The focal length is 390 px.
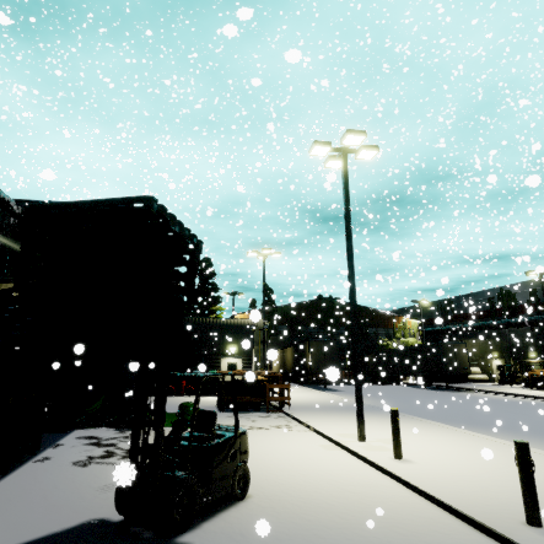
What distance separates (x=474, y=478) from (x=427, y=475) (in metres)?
0.95

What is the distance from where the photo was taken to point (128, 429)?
1398 centimetres

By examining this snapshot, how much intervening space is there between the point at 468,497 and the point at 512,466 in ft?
10.9

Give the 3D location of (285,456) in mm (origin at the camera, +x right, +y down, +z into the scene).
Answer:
(285, 4886, 11004)

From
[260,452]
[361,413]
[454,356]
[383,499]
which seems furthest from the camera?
[454,356]

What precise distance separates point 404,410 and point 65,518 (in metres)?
19.5

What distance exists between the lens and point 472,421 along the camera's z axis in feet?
63.2

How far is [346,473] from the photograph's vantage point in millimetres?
9625

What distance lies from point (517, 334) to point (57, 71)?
52.0 m

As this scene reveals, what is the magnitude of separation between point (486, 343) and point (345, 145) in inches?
1840

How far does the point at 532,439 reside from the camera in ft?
50.9

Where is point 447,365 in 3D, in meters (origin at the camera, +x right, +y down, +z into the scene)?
(15.18, 8.02, 36.91)

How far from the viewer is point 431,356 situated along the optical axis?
38.4 meters

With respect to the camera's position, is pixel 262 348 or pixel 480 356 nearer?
pixel 262 348

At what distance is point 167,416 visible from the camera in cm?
1661

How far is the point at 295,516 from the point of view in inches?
273

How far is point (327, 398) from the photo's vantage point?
993 inches

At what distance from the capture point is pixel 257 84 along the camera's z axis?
4820mm

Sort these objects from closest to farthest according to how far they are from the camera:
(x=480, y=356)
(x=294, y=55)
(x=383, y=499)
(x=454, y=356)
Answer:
(x=294, y=55), (x=383, y=499), (x=454, y=356), (x=480, y=356)

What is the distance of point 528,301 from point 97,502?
49.8m

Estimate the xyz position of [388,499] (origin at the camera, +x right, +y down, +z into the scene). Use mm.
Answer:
(2142, 4252, 8009)

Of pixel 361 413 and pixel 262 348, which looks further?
pixel 262 348

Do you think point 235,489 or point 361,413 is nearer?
point 235,489
